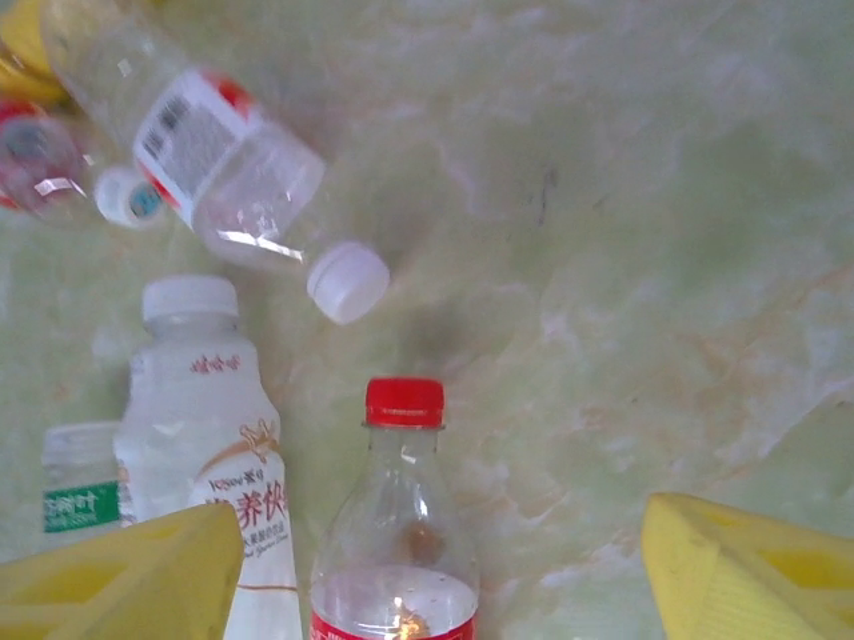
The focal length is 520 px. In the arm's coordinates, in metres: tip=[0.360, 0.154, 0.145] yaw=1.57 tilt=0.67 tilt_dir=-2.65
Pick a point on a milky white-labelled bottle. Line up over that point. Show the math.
Milky white-labelled bottle: pixel (196, 439)
Going straight down, the gripper lands at: (551, 449)
Error right in the image ≈ -0.126 m
Error up in the image ≈ 0.009 m
Image right, in the arm's axes = (cos(yaw), sin(yaw)) = (cos(1.57), sin(1.57)) = (0.001, 1.000)
Image up, in the arm's axes = (-sin(yaw), cos(yaw)) = (-1.000, 0.001)
Move = error right × image right + error up × image up = -0.126 × (0.001, 1.000) + 0.009 × (-1.000, 0.001) = (-0.009, -0.126) m
New position = tip + move = (0.360, 0.154) + (-0.009, -0.126) = (0.351, 0.028) m
Distance to move = √((-0.009)² + (-0.126)²) = 0.126 m
Lined up to begin with (within 0.02 m)? 0.126 ≥ 0.02, so no
